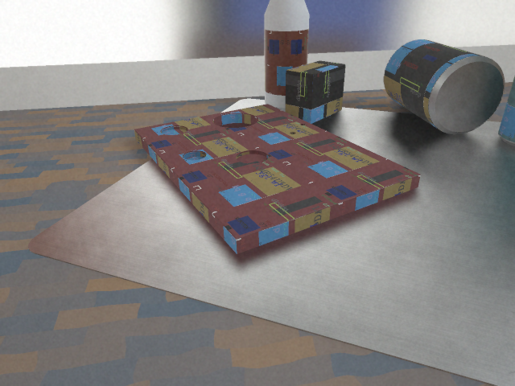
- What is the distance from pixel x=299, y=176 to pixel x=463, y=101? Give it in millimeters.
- 192 mm
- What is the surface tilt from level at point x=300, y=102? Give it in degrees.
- 90°
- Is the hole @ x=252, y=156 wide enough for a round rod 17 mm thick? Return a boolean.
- true
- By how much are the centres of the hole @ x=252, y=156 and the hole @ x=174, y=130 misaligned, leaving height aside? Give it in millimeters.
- 100 mm
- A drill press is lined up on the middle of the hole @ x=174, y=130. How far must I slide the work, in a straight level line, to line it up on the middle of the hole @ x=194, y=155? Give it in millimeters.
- 67 mm
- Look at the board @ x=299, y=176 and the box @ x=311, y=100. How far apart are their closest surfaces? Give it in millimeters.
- 6 mm
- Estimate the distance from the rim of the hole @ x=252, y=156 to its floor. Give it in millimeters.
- 3 mm
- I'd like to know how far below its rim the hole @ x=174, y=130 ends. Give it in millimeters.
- 4 mm
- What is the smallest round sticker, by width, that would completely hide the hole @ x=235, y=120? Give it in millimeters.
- 46 mm
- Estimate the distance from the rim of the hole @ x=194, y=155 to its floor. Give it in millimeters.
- 5 mm
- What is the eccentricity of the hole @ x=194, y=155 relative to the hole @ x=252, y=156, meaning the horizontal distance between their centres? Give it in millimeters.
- 48 mm
